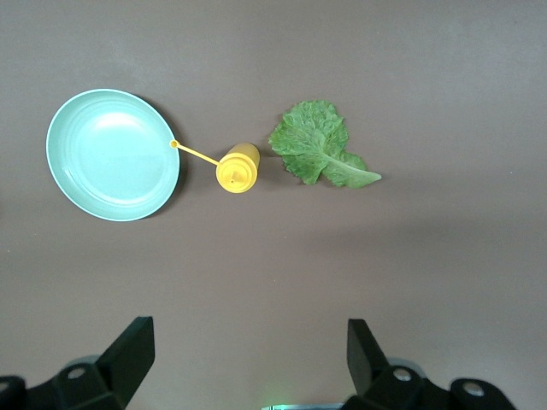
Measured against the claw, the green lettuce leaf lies right.
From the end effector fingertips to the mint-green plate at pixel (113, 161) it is 17.6 inches.
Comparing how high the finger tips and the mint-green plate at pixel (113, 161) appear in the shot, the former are lower.
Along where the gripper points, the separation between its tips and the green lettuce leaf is 13.7 inches.
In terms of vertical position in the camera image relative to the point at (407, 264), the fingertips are further down.
